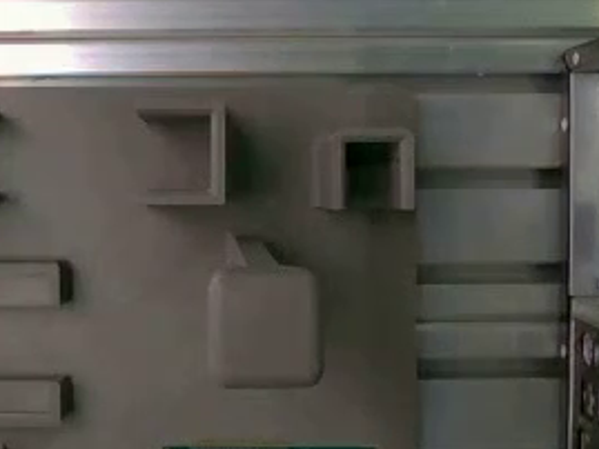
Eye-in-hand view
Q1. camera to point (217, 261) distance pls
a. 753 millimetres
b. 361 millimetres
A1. b.

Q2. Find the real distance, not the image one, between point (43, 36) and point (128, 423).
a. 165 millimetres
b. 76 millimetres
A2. a.

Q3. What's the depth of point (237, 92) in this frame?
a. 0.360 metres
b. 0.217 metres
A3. a.

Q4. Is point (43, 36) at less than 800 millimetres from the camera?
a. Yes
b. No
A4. a.

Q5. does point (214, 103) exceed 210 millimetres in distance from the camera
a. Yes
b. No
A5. a.

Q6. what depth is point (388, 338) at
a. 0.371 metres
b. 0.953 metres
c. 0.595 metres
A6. a.

